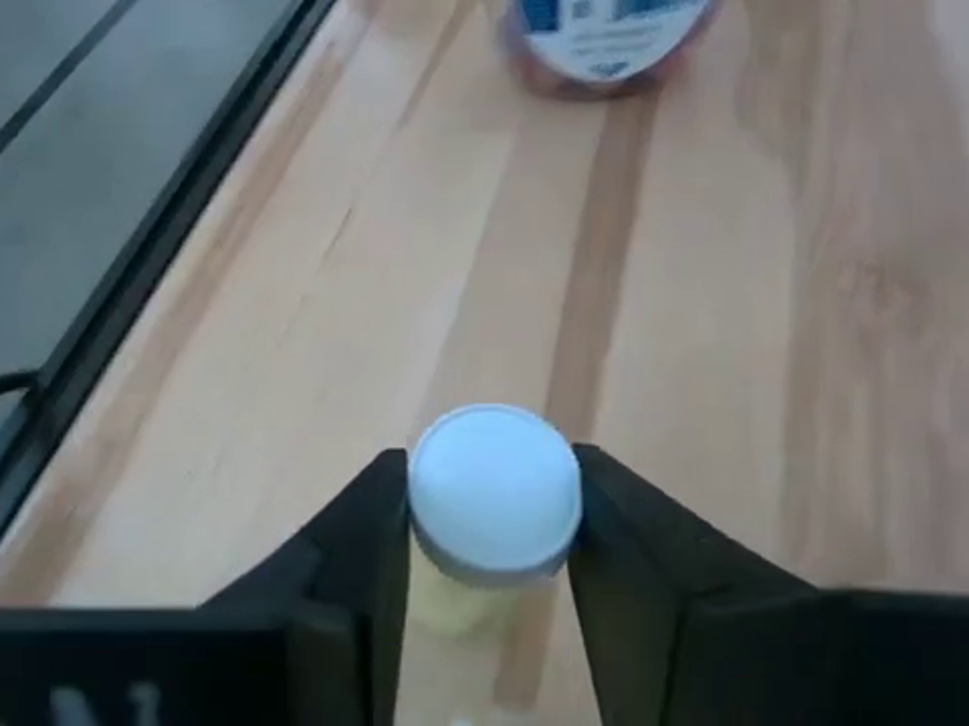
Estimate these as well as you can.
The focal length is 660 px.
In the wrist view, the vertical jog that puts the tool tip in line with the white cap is 0.01 metres up.
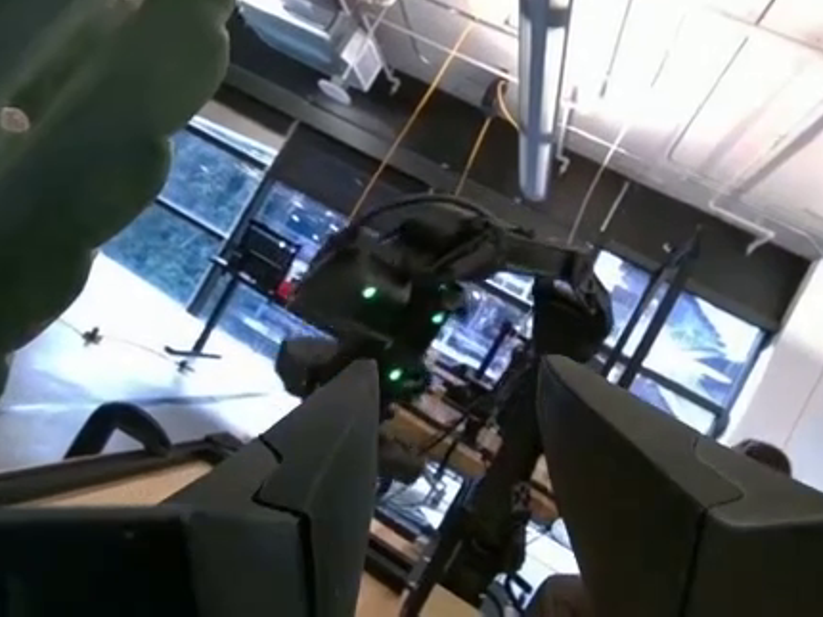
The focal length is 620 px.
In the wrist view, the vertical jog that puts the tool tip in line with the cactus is 0.05 metres up.
